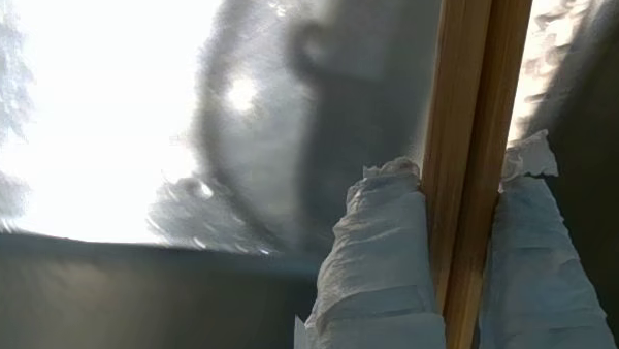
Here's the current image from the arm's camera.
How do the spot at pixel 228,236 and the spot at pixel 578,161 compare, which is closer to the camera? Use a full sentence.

The nearer to the camera, of the spot at pixel 228,236 and the spot at pixel 578,161, is the spot at pixel 578,161.

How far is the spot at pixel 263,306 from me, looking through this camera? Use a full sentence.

From the lens, the spot at pixel 263,306 is about 330 millimetres away.

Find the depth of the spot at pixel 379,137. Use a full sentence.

The estimated depth of the spot at pixel 379,137 from the camera is 299 millimetres.

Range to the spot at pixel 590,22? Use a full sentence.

The photo places the spot at pixel 590,22 at a depth of 266 millimetres.

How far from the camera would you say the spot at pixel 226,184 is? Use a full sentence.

In camera coordinates, the spot at pixel 226,184 has a depth of 306 millimetres.

